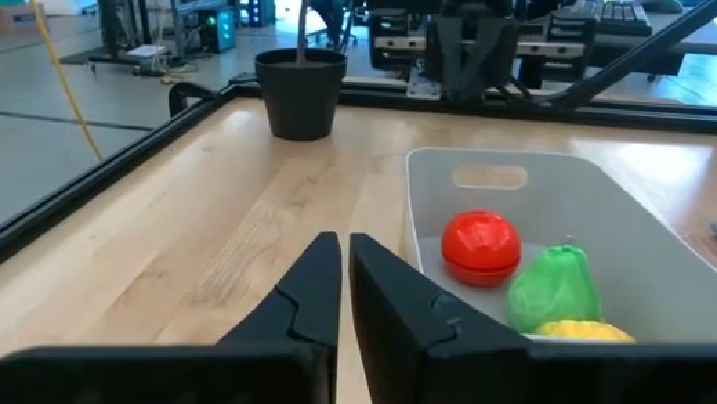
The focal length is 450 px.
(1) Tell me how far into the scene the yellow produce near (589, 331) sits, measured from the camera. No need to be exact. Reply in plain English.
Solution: Measured from the camera, the yellow produce near (589, 331) is 22 centimetres away.
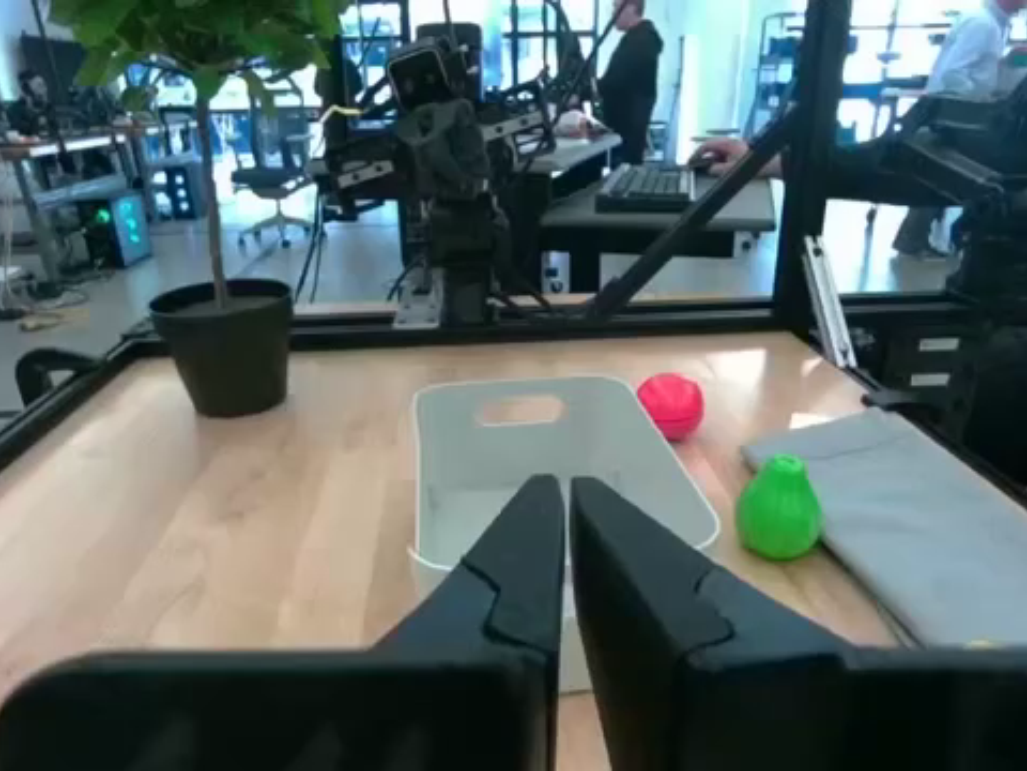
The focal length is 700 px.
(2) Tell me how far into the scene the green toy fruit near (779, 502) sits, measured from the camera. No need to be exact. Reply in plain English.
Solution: Measured from the camera, the green toy fruit near (779, 502) is 39 centimetres away.
